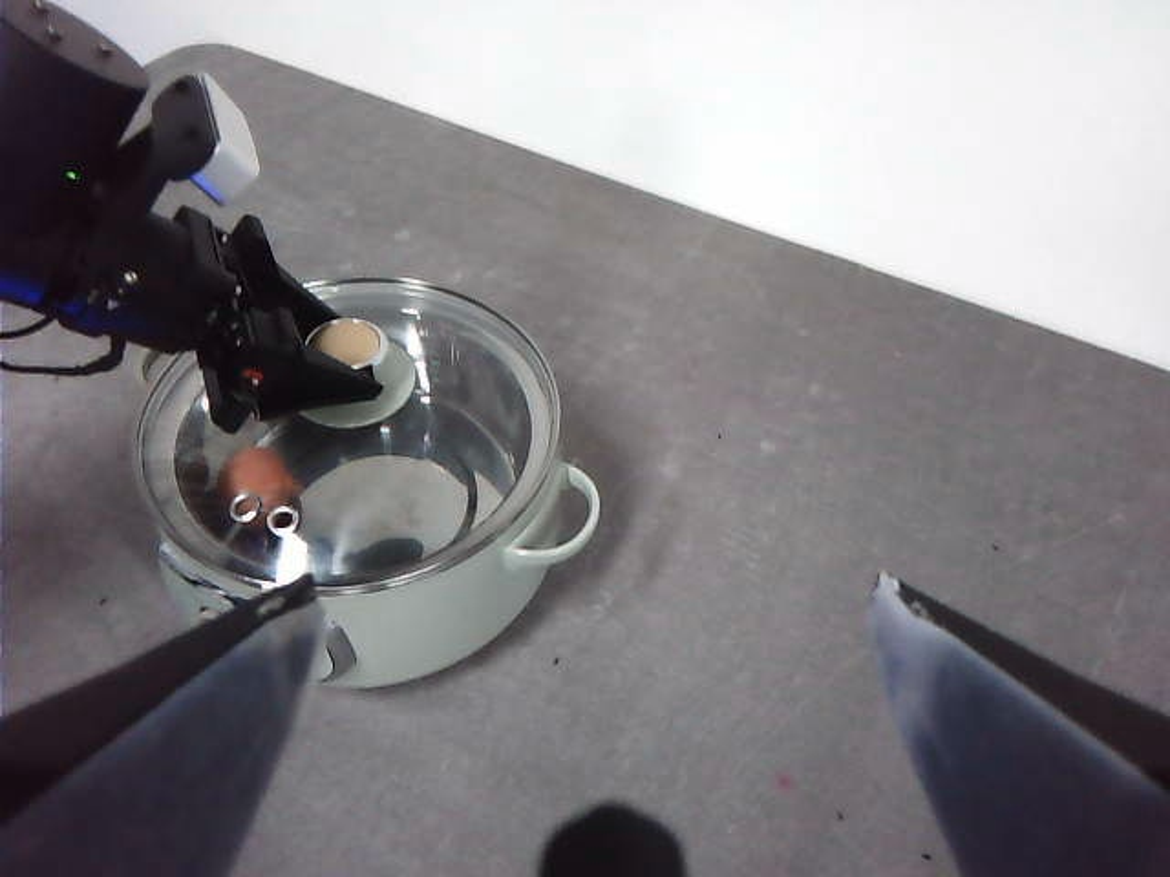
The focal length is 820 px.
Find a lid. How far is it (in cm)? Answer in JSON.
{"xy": [368, 507], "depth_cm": 56.7}
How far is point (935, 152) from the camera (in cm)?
73.2
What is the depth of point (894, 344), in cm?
76.9
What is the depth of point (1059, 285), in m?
0.77
